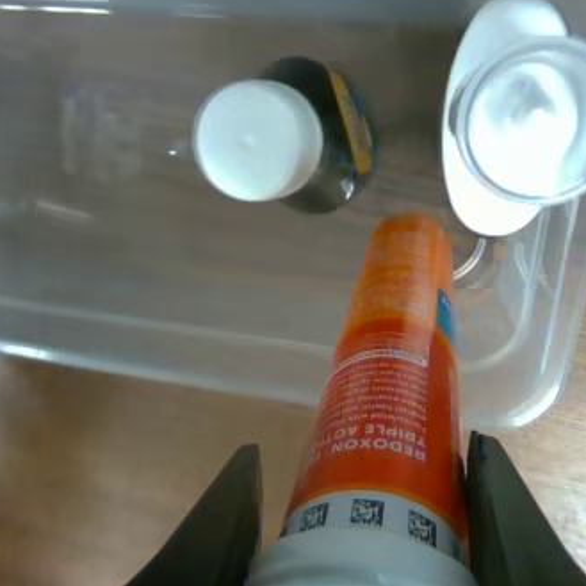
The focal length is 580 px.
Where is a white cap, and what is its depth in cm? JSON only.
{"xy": [259, 136], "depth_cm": 14.3}
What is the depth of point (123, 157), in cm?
27.7
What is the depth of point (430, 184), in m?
0.254
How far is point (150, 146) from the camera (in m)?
0.273
